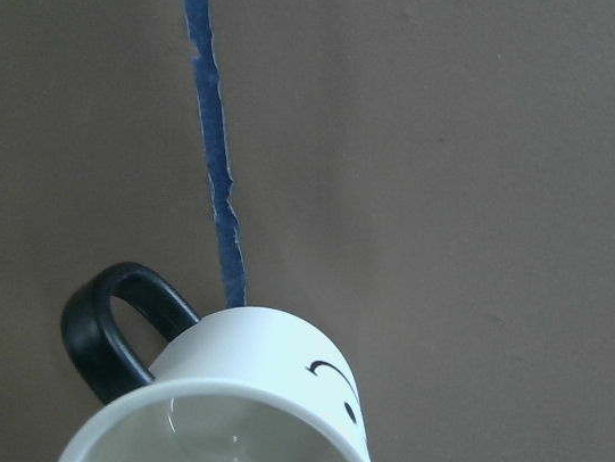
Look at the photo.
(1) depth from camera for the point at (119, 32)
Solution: 0.208 meters.
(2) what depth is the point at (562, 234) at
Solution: 0.215 meters.
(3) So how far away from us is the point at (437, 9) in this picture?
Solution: 0.203 meters.
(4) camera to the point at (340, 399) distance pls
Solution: 0.168 meters.
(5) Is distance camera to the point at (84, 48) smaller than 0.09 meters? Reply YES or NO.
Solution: NO.
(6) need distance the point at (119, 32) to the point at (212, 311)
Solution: 0.117 meters.
